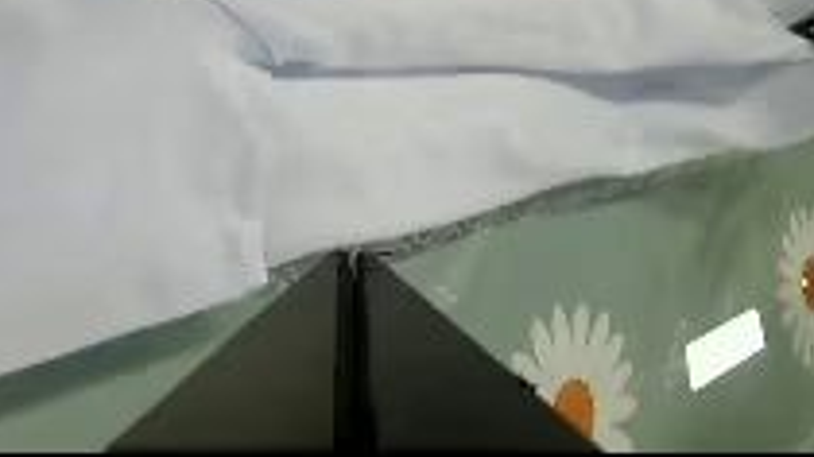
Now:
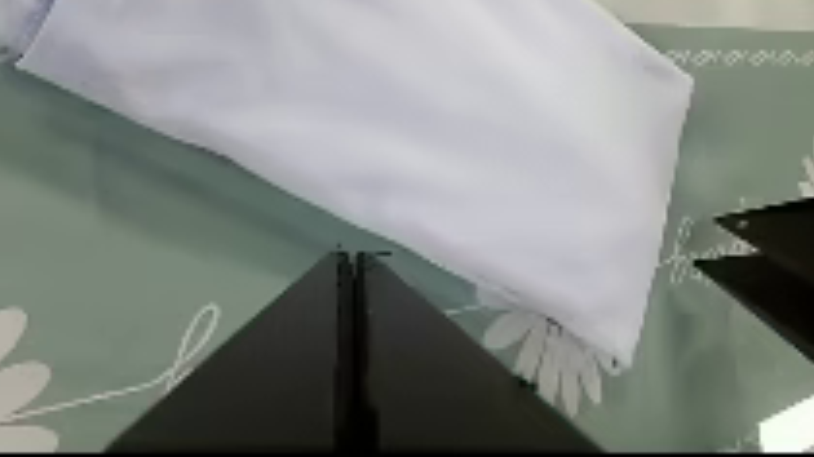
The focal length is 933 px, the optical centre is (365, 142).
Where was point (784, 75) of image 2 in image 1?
[768, 159]
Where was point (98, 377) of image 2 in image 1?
out of view
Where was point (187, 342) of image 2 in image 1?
out of view
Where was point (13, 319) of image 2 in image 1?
out of view
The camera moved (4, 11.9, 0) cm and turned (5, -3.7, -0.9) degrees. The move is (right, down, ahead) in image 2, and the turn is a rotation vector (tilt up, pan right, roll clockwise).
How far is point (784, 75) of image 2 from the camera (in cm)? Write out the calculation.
Match in image 1: (768, 159)
Lens distortion: small
With the camera's turn undone = (768, 159) rotated by (-5, 3.7, 0.9) degrees = (843, 250)
Parallax in y = 250 - 75 = 175 px
Pixels from centre = 250 - 142 = 108 px
Depth = (focal length * move down - pixels from centre * move ahead) / parallax = (933 * 11.9 - 108 * 0) / 175 = (11102.7 - 0) / 175 = 11102.7 / 175 = 63.4 cm
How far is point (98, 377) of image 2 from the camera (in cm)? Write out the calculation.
Match in image 1: out of view, so can't triangulate
Estimated depth ≈ 30.2 cm
